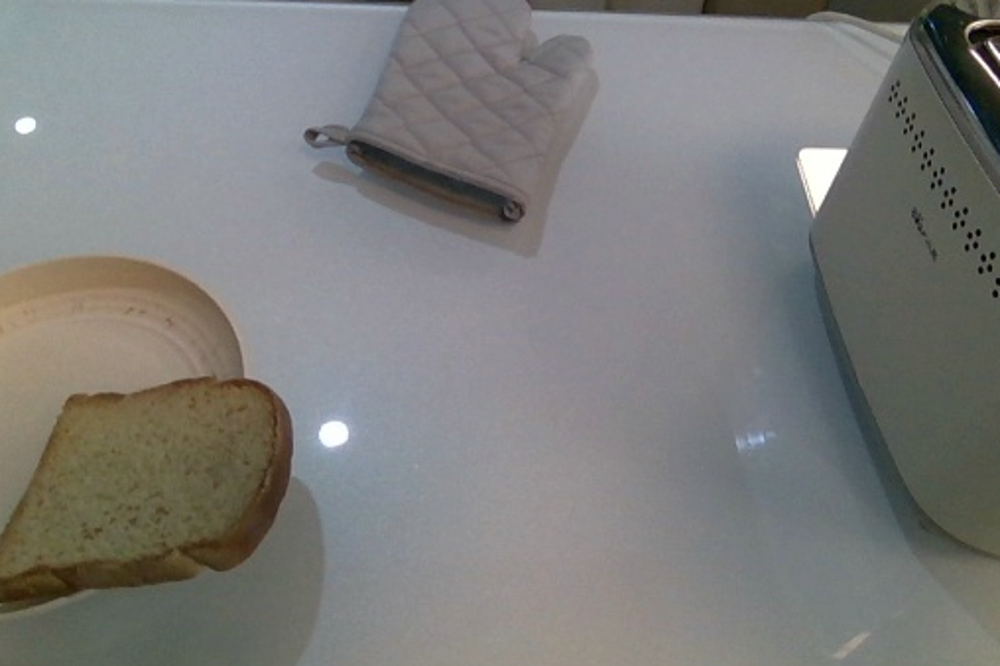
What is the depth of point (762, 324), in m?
0.531
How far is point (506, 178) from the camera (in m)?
0.544
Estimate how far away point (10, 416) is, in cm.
45.3
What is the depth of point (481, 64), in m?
0.630
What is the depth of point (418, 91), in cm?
61.3
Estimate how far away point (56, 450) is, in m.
0.412
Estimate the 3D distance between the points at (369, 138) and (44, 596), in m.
0.361
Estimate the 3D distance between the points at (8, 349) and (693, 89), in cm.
57.2
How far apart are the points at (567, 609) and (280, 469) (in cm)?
17.0
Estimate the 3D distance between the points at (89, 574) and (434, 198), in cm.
33.9
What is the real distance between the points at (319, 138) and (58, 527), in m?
0.345
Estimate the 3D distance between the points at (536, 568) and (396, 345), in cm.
17.0
